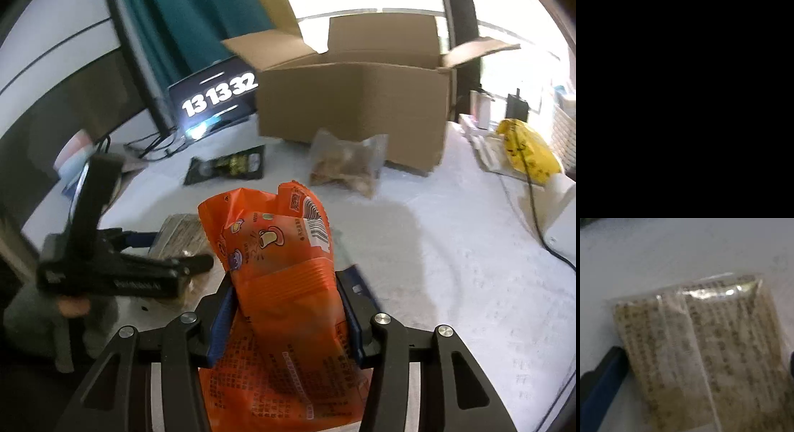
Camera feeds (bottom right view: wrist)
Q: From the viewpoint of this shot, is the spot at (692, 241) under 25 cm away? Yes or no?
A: yes
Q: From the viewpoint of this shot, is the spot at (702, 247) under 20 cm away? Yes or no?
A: yes
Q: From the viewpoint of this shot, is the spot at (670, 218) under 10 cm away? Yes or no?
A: no
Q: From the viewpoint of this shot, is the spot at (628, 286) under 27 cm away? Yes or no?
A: yes
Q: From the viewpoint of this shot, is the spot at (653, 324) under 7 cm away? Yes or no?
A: no
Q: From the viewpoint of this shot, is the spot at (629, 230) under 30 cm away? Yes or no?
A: yes
